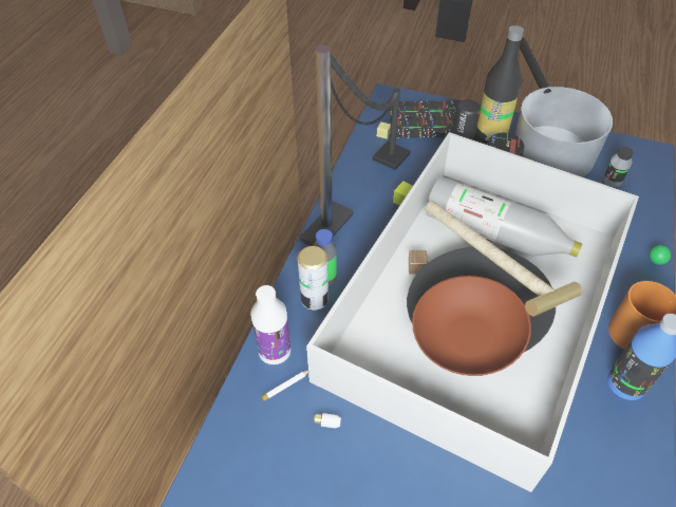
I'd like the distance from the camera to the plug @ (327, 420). About 101 cm
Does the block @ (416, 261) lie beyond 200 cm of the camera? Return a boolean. False
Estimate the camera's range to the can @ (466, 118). About 135 cm
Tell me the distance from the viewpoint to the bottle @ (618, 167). About 134 cm
